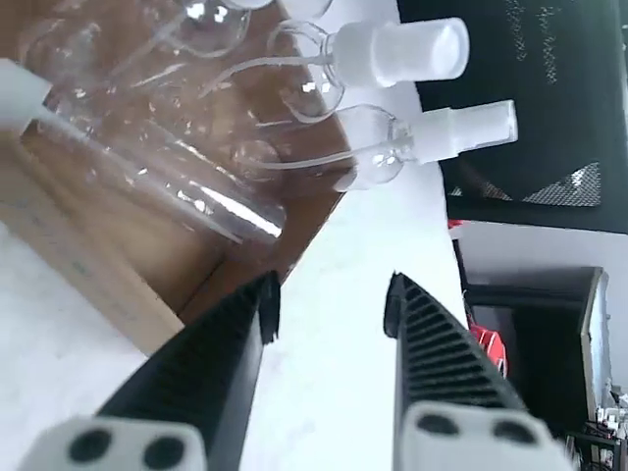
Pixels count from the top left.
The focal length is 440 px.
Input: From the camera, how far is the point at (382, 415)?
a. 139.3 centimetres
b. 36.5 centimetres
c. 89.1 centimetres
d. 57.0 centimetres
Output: b.
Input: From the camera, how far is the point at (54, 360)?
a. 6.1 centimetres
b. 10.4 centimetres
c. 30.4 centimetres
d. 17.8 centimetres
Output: d.
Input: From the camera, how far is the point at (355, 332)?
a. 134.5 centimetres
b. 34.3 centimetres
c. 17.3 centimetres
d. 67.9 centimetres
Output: b.
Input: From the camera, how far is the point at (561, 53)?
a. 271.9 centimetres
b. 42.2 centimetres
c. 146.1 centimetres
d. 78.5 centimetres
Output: b.
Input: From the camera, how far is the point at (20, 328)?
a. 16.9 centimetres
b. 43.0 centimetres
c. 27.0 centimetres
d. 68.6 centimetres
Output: a.
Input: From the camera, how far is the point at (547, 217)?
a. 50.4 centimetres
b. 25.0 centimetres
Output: a.
